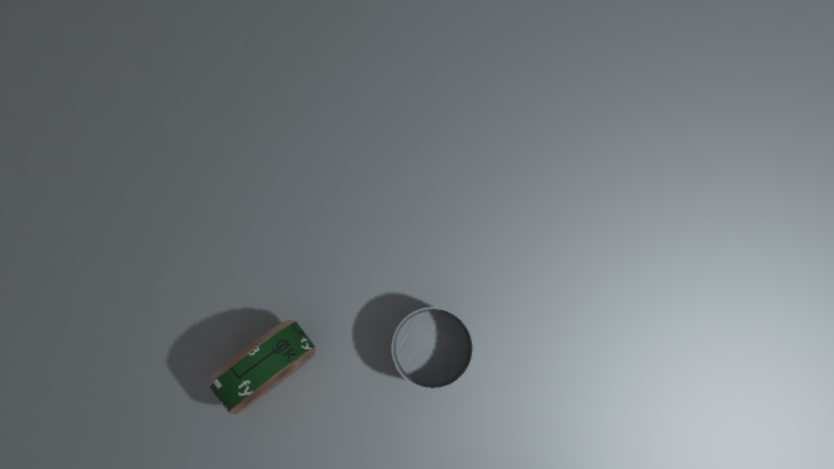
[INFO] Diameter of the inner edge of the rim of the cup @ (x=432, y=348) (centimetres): 6 centimeters
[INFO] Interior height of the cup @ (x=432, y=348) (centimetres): 5 centimeters
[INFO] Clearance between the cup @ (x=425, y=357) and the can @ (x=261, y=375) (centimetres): 6 centimeters
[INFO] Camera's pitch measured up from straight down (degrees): 5°
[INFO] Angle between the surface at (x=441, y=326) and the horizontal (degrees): 0°
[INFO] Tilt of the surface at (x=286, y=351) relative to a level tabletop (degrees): 37°
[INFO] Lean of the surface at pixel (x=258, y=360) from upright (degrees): 83°
